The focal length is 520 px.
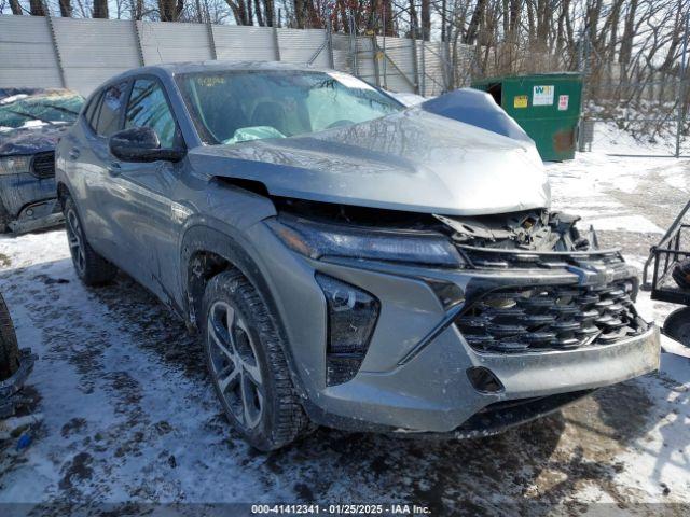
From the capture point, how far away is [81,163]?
395 centimetres

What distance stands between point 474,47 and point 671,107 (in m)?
6.25

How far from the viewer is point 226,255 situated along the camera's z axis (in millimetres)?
2152

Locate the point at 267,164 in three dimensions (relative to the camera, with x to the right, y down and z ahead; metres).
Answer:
(-0.31, -0.38, 2.07)

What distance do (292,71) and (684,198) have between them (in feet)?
19.6

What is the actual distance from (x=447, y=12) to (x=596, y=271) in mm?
21335

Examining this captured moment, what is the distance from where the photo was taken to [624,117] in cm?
1647

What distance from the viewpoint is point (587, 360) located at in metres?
1.86

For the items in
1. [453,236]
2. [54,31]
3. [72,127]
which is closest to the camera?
[453,236]

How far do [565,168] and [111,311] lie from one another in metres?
8.41

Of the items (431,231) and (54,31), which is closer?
(431,231)

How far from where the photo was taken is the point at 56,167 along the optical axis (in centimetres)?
461

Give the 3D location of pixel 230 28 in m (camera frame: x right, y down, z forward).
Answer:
(-3.72, -7.46, 16.88)

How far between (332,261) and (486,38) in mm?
17893

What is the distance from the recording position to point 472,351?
67.2 inches

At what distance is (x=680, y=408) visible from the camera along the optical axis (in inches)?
99.9

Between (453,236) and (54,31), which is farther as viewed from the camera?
(54,31)

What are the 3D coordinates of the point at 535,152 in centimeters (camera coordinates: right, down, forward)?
(96, -53, 262)

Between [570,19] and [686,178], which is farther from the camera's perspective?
[570,19]

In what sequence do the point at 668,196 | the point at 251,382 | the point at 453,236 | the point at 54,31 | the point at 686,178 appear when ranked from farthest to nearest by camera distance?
the point at 54,31
the point at 686,178
the point at 668,196
the point at 251,382
the point at 453,236

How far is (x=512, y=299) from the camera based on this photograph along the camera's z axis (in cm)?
181

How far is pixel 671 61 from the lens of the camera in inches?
693

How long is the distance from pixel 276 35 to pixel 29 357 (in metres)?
17.1
